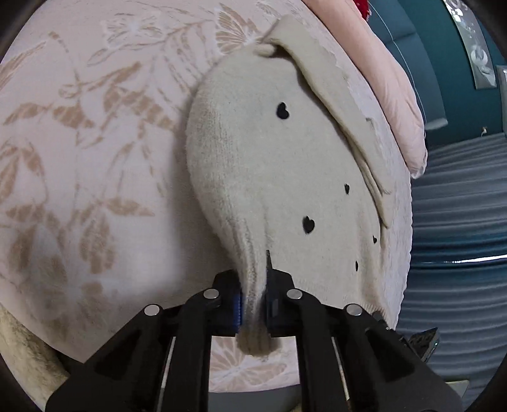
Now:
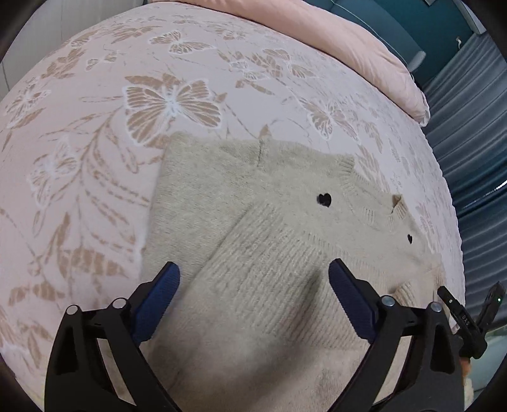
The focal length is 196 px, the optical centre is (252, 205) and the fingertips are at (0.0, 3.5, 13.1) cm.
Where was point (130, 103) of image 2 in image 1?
[220, 22]
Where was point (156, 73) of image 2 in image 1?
[242, 15]
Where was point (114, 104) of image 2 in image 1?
[207, 15]
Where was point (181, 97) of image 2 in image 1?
[257, 43]
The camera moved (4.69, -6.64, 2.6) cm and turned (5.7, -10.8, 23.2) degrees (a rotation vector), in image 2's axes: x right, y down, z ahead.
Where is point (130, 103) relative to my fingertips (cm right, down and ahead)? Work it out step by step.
Match in image 1: (220, 22)
Lens distortion: too large to triangulate
Estimated depth ≈ 16.5 cm
Right of the camera ≈ -13.7 cm
Down from the camera ≈ -11.5 cm
Offset = (right, down, depth) - fingertips = (-13.7, -11.5, 16.5) - (0.0, 3.5, 13.1) = (-13.7, -15.0, 3.4) cm
Between the fingers? no
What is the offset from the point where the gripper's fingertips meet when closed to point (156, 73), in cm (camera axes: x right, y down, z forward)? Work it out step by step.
Match in image 1: (242, 15)
Lens distortion: too large to triangulate
Estimated depth ≈ 19.8 cm
Right of the camera ≈ -13.3 cm
Down from the camera ≈ -18.2 cm
Offset = (right, down, depth) - fingertips = (-13.3, -18.2, 19.8) - (0.0, 3.5, 13.1) = (-13.3, -21.7, 6.7) cm
Between the fingers? no
